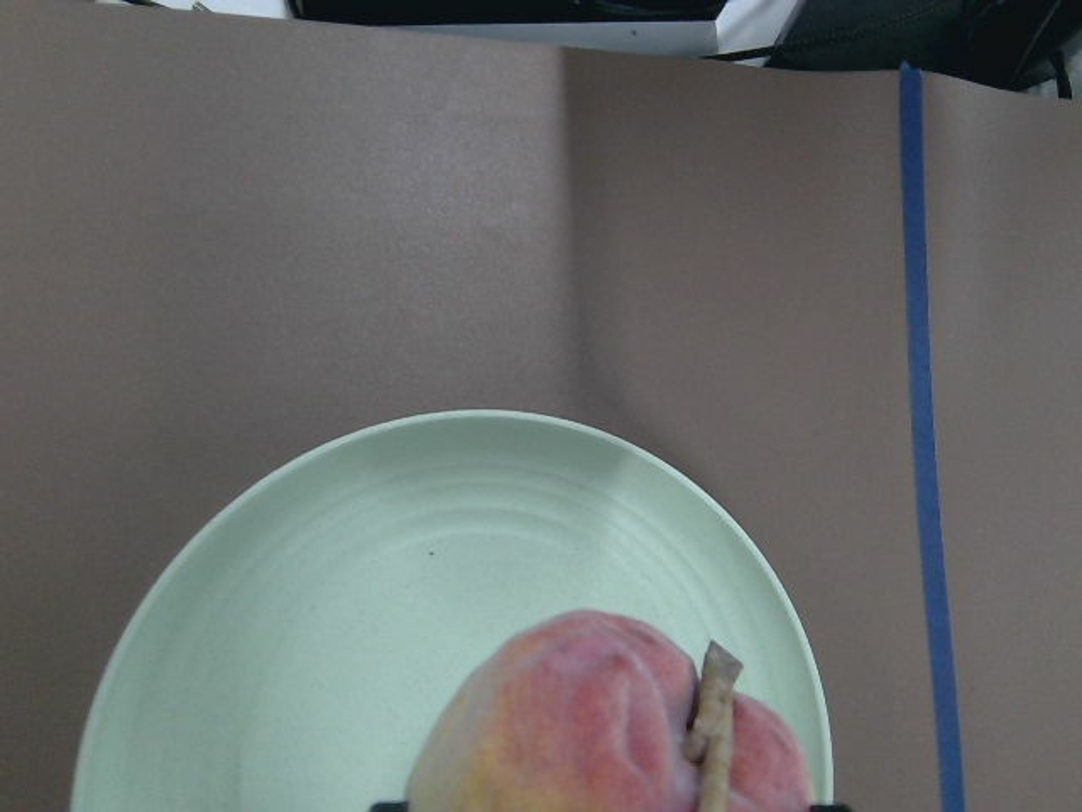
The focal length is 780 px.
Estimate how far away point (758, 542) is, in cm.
29.2
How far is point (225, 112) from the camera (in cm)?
27.9
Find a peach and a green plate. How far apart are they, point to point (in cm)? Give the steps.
Peach: at (568, 723), depth ≈ 14.0 cm
Green plate: at (283, 672), depth ≈ 24.7 cm
Difference across the image ≈ 9.1 cm
Depth difference = 24.7 - 14.0 = 10.7 cm
Straight-line distance = sqrt(difference across the image^2 + depth difference^2) = sqrt(9.1^2 + 10.7^2) = 14.0 cm
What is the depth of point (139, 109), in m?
0.273
